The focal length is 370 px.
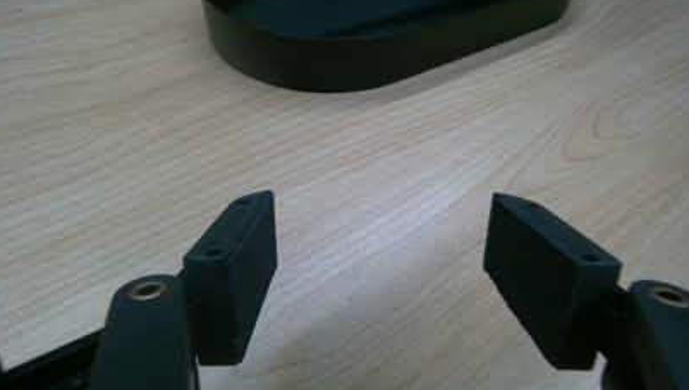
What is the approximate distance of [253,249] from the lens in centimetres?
8.2

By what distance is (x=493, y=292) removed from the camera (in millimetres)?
135

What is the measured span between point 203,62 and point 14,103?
0.094m

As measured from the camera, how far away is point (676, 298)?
63mm

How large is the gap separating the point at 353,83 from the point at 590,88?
0.145m

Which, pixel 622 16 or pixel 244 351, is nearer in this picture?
pixel 244 351

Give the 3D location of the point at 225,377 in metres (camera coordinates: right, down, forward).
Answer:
(-0.036, 0.056, 0.113)

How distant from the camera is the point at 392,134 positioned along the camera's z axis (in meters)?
0.187

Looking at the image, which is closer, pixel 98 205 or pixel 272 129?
pixel 98 205

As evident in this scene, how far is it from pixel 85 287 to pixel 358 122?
13.5cm

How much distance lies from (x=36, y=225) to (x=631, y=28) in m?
0.384

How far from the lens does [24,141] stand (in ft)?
0.560

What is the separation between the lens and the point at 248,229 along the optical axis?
0.264 ft

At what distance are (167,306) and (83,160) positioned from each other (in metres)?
0.139

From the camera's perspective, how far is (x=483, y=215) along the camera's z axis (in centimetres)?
15.8

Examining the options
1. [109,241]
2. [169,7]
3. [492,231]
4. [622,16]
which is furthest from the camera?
[622,16]

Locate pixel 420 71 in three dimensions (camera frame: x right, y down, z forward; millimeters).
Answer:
(45, -73, 221)

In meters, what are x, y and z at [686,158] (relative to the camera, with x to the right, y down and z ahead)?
(0.173, -0.018, 0.187)

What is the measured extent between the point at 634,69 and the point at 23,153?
0.346m

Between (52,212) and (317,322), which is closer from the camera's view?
(317,322)

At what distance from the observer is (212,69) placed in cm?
21.4

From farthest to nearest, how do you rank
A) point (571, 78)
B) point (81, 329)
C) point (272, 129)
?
point (571, 78)
point (272, 129)
point (81, 329)

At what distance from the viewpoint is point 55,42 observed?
22.4 cm
